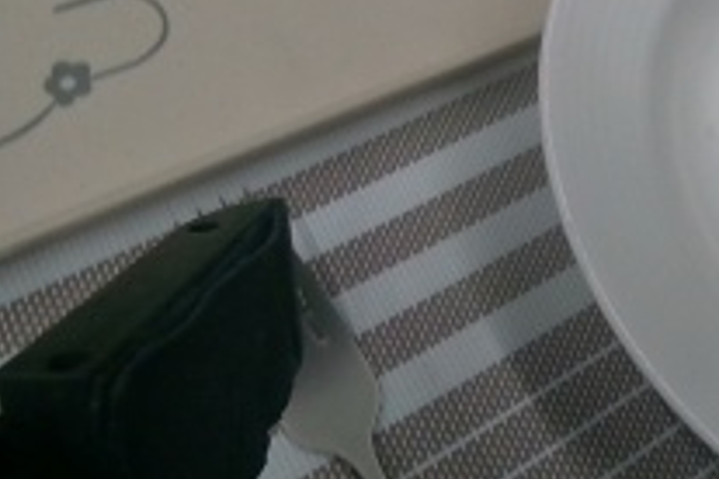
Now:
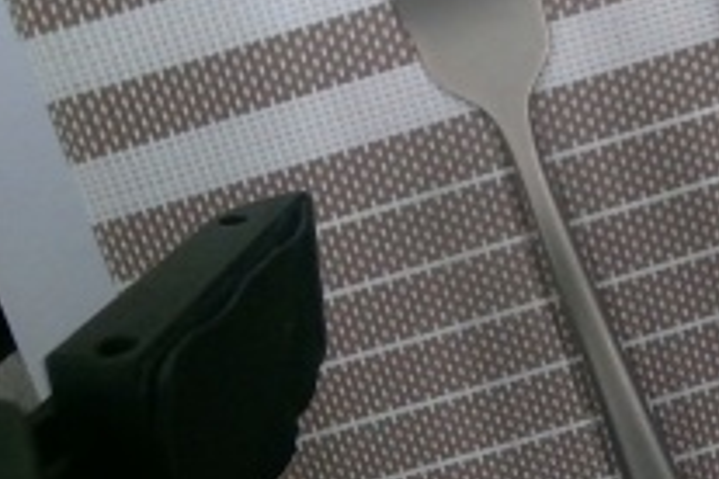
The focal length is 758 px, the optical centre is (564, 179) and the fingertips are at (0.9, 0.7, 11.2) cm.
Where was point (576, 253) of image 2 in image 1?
out of view
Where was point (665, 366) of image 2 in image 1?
out of view
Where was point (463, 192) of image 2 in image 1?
out of view
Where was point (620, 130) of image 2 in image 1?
[447, 444]
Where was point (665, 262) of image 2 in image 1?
out of view
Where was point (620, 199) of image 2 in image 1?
out of view
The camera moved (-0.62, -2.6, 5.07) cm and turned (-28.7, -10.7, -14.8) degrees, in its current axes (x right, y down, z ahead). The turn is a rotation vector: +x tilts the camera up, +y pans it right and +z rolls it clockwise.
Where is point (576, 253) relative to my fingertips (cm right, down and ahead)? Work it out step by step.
Same point in image 1: out of view, so can't triangulate
Depth ≈ 13.8 cm
Right of the camera = (x - centre x) · depth / focal length = (576 - 564) · 13.8 / 758 = 0.2 cm
Down from the camera = (y - centre y) · depth / focal length = (253 - 179) · 13.8 / 758 = 1.3 cm
From the fingertips = (right, down, depth) - fingertips = (0.2, 1.3, 13.8) - (0.9, 0.7, 11.2) = (-0.7, 0.6, 2.6) cm
Between the fingers? no
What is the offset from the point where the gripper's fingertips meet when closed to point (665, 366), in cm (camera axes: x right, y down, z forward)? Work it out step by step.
Same point in image 1: out of view, so can't triangulate
Depth ≈ 14.4 cm
Right of the camera = (x - centre x) · depth / focal length = (665 - 564) · 14.4 / 758 = 1.9 cm
Down from the camera = (y - centre y) · depth / focal length = (366 - 179) · 14.4 / 758 = 3.6 cm
From the fingertips = (right, down, depth) - fingertips = (1.9, 3.6, 14.4) - (0.9, 0.7, 11.2) = (1.0, 2.9, 3.2) cm
Between the fingers? no
